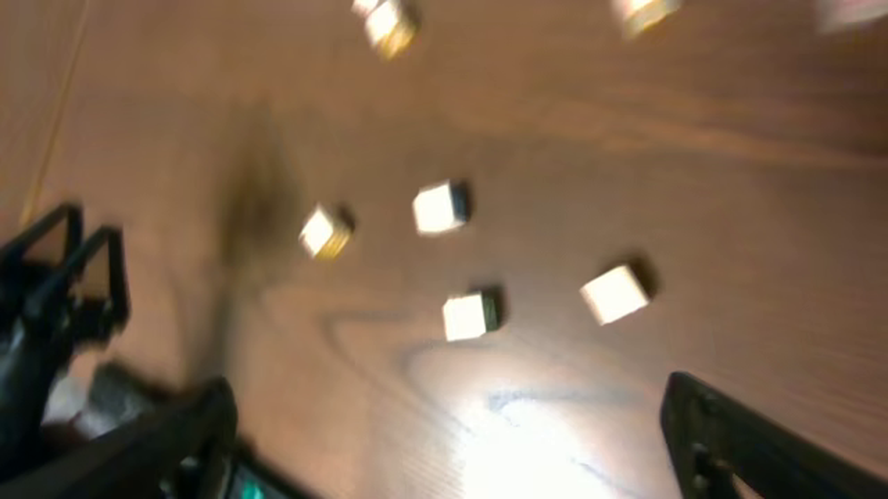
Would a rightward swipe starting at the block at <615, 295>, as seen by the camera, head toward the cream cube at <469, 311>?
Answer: no
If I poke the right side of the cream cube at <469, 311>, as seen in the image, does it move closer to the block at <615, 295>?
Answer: no
